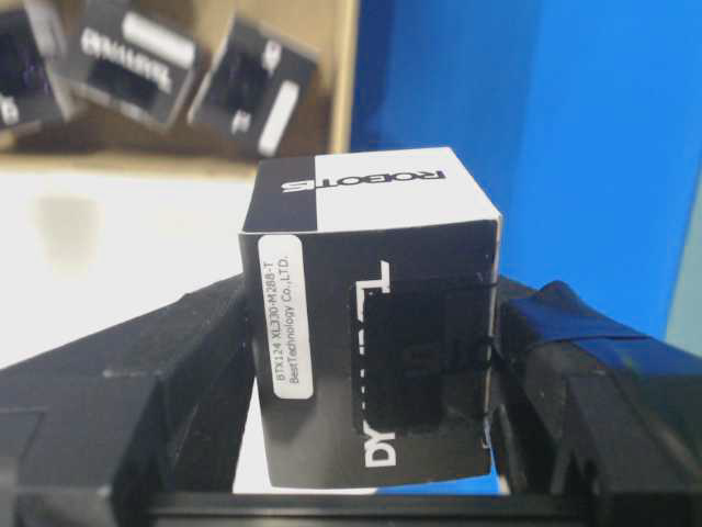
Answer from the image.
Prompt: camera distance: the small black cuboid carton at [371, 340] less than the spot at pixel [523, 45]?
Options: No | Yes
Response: Yes

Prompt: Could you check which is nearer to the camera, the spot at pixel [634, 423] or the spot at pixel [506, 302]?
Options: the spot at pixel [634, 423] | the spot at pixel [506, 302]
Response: the spot at pixel [634, 423]

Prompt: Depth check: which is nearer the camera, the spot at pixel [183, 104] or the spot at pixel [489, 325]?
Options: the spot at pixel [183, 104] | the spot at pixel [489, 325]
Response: the spot at pixel [489, 325]

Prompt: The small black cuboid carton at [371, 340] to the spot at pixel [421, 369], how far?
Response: 0.011 m

